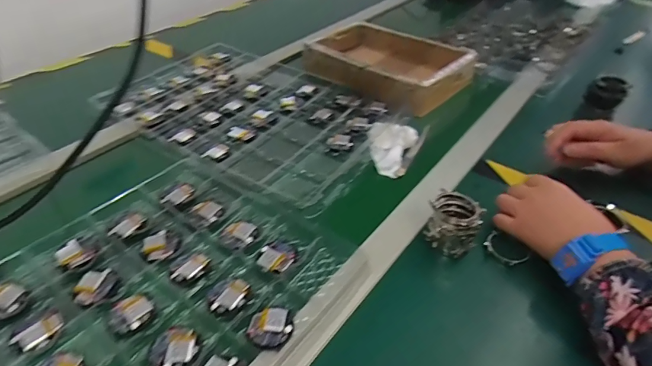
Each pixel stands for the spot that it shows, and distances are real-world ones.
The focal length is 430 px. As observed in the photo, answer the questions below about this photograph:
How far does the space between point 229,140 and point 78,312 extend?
0.31m

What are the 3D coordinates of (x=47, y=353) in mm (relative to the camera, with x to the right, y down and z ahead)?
(-244, 149, 376)

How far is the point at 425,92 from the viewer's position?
680 millimetres

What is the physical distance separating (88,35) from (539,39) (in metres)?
1.39

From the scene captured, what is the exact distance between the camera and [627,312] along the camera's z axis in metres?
0.35

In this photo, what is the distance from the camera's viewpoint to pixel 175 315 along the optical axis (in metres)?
0.41

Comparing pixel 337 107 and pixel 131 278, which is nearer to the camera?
pixel 131 278

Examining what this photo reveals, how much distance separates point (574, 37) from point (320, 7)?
720 mm

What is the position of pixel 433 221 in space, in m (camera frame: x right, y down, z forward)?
(0.114, 0.040, 0.455)

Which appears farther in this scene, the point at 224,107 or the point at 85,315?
the point at 224,107

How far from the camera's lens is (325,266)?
0.45m

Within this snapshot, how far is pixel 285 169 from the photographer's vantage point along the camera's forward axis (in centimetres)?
58.7

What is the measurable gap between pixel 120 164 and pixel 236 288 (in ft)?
4.59

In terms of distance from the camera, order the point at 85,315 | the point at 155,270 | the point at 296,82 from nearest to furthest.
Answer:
the point at 85,315, the point at 155,270, the point at 296,82

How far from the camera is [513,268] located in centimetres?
45.7

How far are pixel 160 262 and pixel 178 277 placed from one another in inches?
1.38

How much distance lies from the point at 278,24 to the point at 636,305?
4.012 feet

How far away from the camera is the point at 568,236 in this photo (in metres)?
0.44

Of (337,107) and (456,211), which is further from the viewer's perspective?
(337,107)

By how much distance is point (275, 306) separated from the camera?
40.4 cm

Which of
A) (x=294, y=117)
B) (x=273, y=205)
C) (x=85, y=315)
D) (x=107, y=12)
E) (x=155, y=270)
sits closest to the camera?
(x=85, y=315)

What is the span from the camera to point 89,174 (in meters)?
1.57

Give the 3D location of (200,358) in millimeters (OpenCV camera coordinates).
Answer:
(-109, 152, 372)
